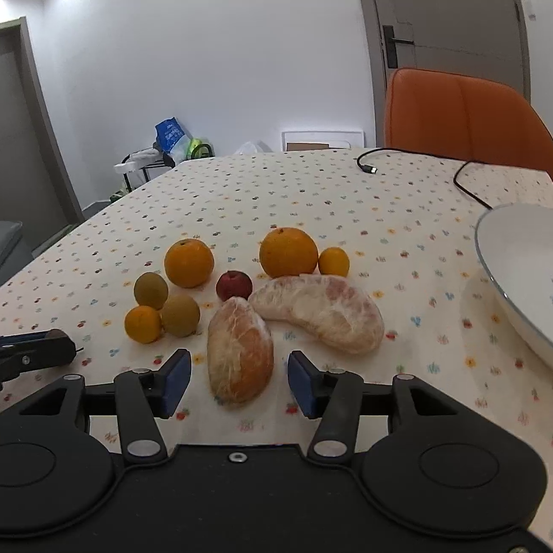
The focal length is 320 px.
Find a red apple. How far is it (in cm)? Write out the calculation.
Pixel: (234, 283)
Edge pixels: (216, 286), (252, 283)
Span in pixels = sqrt((252 - 216)^2 + (286 - 283)^2) = 36 px
Physical span: about 2.5 cm
Distance = focal length * physical span / span in pixels = 320 * 2.5 / 36 = 22.2 cm
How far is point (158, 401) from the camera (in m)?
0.094
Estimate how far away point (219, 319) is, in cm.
17.1
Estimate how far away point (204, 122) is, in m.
1.833
